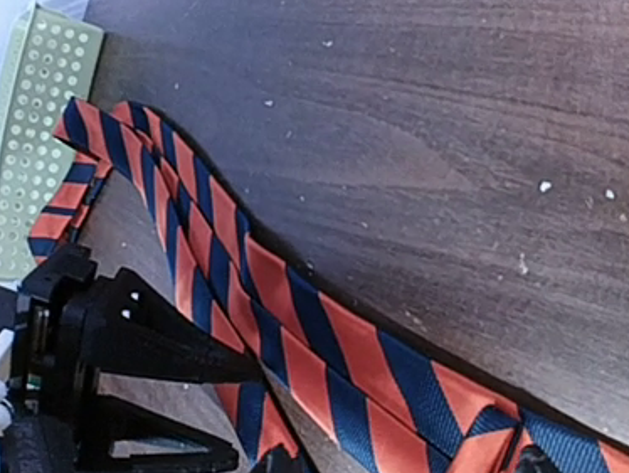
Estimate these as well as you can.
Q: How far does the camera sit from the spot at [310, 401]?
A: 0.226 m
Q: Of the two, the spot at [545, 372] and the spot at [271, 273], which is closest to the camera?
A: The spot at [545, 372]
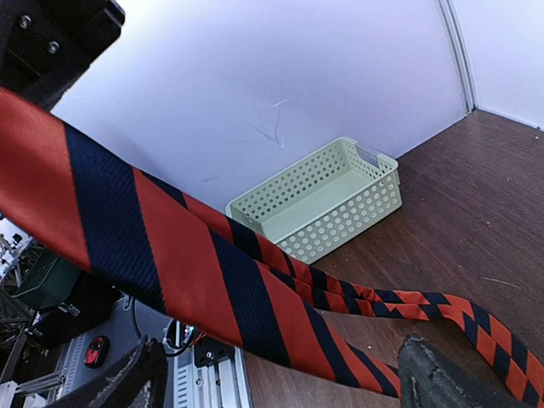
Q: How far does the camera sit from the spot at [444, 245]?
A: 0.366 m
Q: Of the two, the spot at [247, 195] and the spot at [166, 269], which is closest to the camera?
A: The spot at [166, 269]
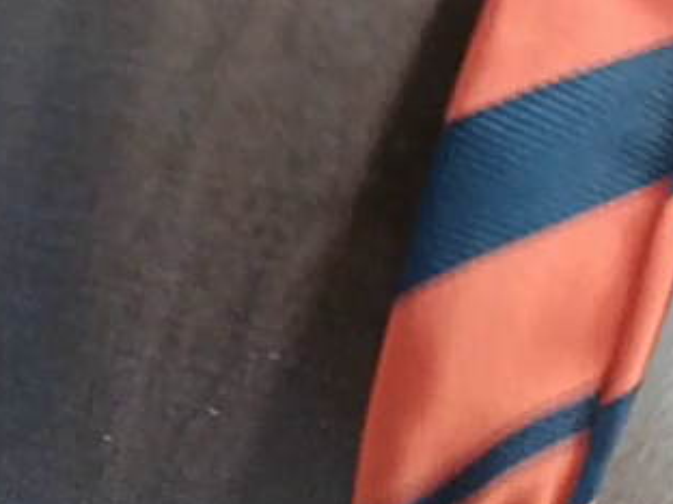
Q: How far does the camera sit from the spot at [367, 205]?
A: 0.119 m
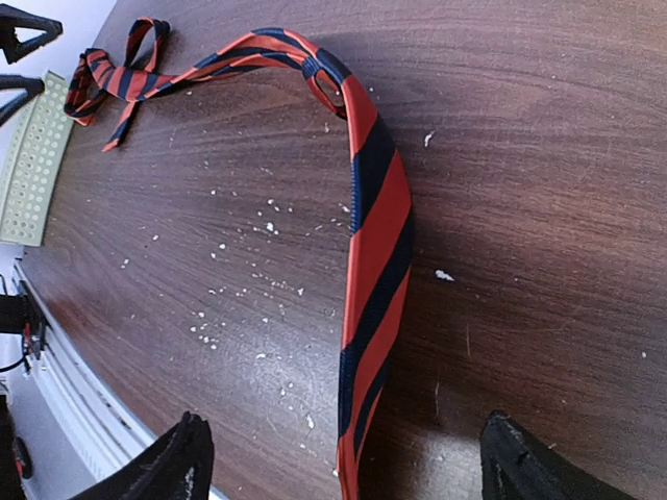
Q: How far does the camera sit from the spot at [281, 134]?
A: 0.214 m
